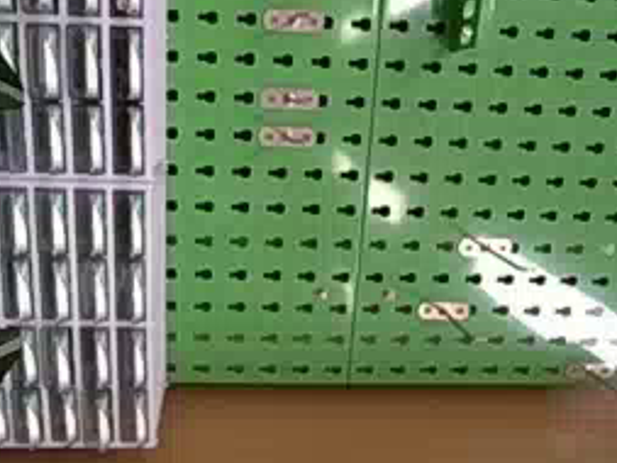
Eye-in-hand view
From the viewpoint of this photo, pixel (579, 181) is 88.3 centimetres away.
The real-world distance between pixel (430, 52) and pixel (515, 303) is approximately 44.0 centimetres.
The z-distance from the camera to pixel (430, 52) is 79.3 centimetres.
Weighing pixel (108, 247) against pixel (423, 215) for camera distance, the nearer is pixel (108, 247).
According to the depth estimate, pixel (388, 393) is 93.8 centimetres from the camera.
